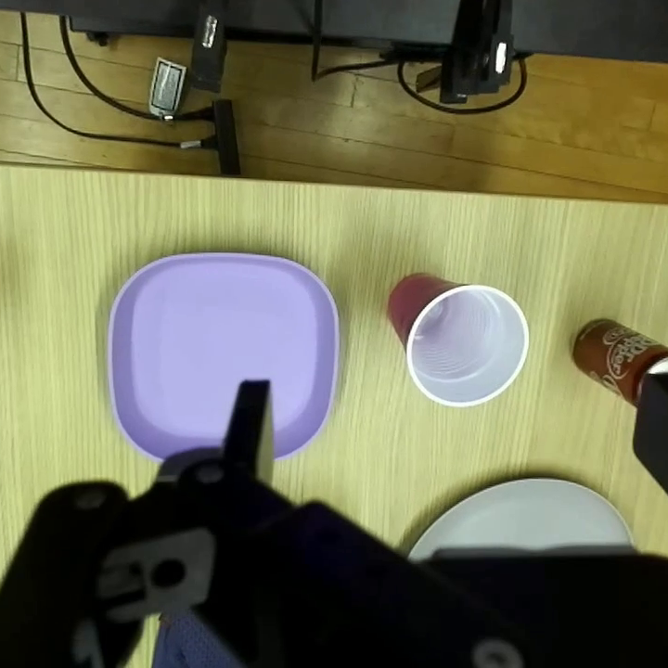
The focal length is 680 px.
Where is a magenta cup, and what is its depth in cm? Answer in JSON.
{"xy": [460, 342], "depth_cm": 56.6}
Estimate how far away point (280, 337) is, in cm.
58.3
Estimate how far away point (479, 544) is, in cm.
67.6
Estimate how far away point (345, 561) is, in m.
0.085
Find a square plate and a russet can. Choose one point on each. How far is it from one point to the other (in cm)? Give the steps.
Square plate: at (220, 338), depth ≈ 57.3 cm
Russet can: at (622, 353), depth ≈ 57.4 cm
Difference across the image ≈ 34.1 cm
Depth difference = 57.4 - 57.3 = 0.1 cm
Straight-line distance = sqrt(difference across the image^2 + depth difference^2) = sqrt(34.1^2 + 0.1^2) = 34.1 cm
